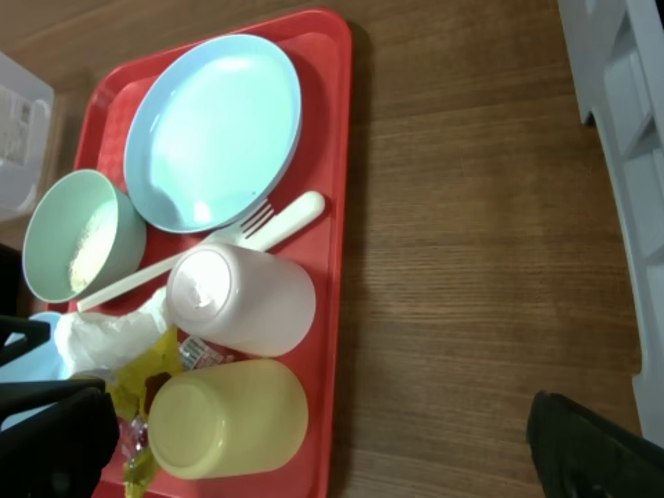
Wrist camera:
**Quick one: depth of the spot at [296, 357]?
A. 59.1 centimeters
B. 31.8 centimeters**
B

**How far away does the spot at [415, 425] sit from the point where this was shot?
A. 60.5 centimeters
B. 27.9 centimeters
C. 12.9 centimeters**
B

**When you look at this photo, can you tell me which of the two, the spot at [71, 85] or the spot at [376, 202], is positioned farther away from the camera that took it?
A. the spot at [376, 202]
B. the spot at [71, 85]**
B

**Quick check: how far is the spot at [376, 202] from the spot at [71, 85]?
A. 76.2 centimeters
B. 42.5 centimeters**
B

